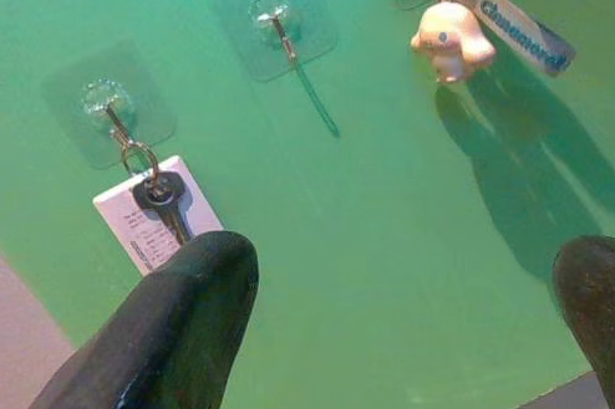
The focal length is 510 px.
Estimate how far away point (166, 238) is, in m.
0.297
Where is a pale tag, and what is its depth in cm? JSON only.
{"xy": [145, 236], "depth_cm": 29.4}
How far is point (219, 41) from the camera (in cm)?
27.9
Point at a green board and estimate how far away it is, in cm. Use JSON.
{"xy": [407, 229], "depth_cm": 33.9}
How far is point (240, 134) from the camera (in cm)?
29.8
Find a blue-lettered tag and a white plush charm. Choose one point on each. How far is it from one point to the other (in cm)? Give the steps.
Blue-lettered tag: at (509, 25), depth ≈ 26.8 cm
White plush charm: at (448, 37), depth ≈ 25.9 cm
Difference in the image plane ≈ 3.5 cm
Depth difference = 26.8 - 25.9 = 0.9 cm
Distance = √(difference in the image plane² + depth difference²) = √(3.5² + 0.9²) = 3.6 cm
